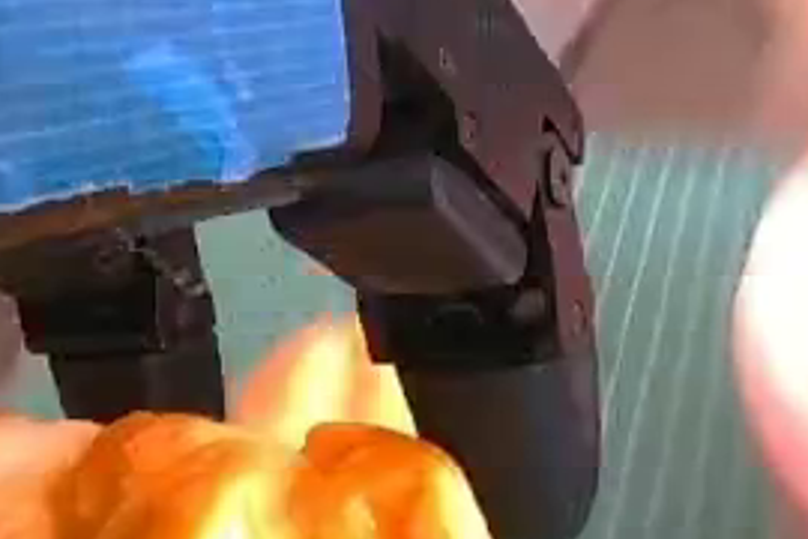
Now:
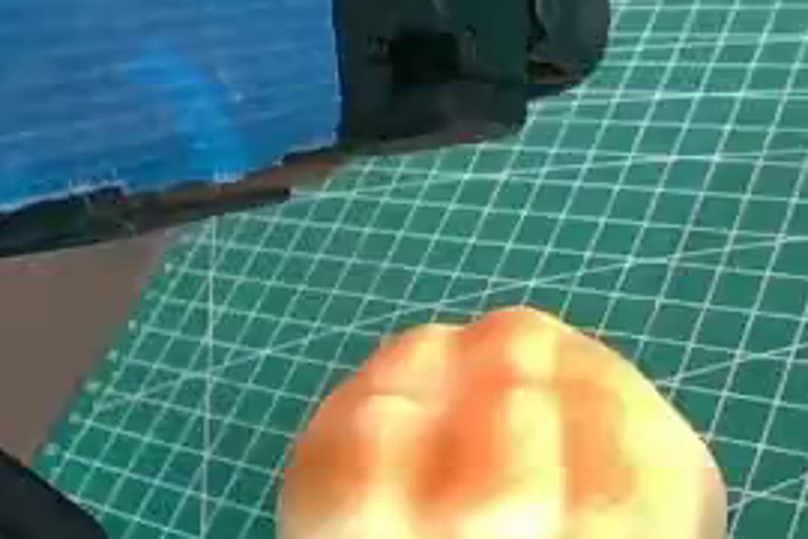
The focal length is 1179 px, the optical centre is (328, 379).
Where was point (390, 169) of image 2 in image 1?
[237, 278]
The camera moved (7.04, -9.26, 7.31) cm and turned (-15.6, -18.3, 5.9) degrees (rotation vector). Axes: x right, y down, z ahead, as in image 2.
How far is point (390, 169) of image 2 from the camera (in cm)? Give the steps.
Match in image 1: (237, 278)
Lens distortion: small
With the camera's turn undone = (237, 278) rotated by (15.6, 18.3, -5.9) degrees = (599, -81)
Disparity in y = -81 − 169 = -250 px
Pixels from centre = -81 − 379 = -460 px
Depth = (focal length × move down − pixels from centre × move ahead) ÷ disparity = (1179 × (-9.26) − (-460) × 7.31) ÷ (-250) = (-10917.54 − (-3362.6)) ÷ (-250) = -7554.94 ÷ (-250) = 30.2 cm
